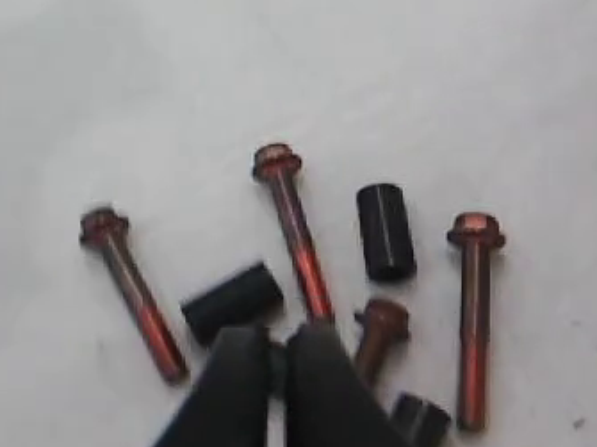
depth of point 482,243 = 0.310 m
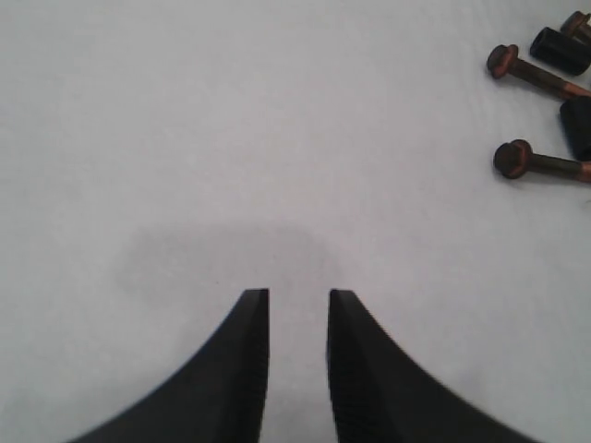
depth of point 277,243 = 0.212 m
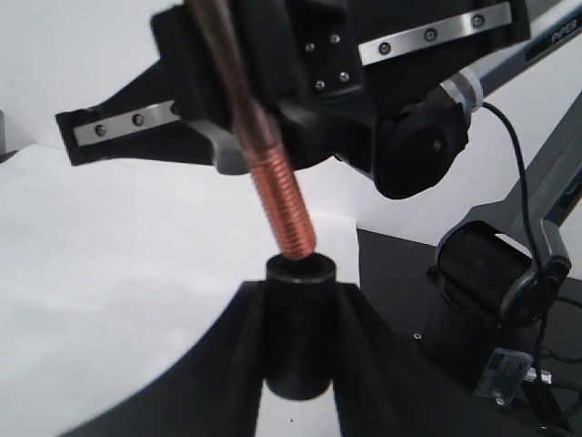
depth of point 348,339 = 0.088 m
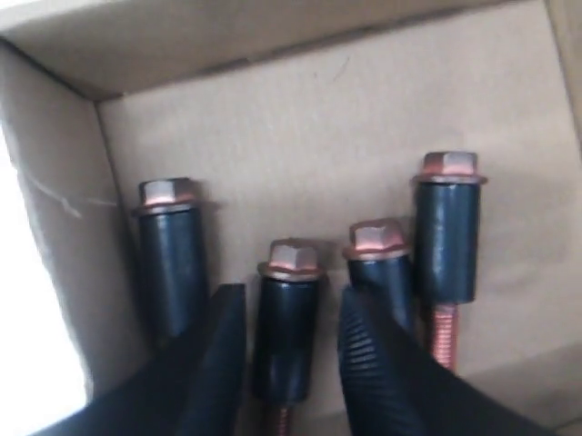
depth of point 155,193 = 0.120 m
